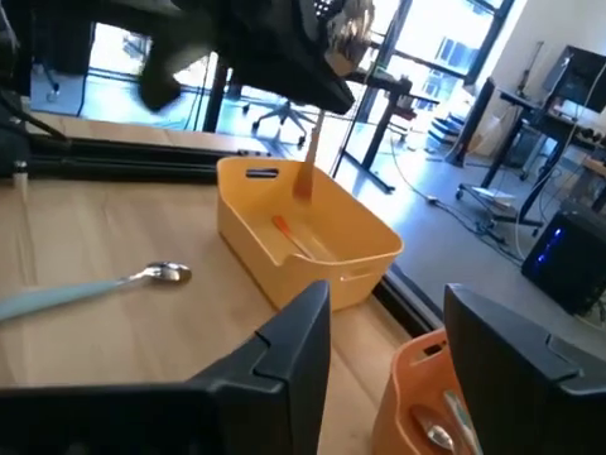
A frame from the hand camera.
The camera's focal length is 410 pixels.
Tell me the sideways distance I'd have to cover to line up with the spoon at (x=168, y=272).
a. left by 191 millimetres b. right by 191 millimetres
a
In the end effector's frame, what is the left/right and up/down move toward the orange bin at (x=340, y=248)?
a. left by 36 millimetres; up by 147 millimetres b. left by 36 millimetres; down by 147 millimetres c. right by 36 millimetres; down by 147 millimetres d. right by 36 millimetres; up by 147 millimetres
b
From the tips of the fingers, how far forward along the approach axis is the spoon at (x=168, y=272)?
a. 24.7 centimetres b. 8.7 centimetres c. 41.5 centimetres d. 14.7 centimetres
a
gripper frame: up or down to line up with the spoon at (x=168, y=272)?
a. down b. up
a
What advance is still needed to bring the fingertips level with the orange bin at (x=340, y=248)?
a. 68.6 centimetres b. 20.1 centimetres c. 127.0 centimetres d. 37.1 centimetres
d
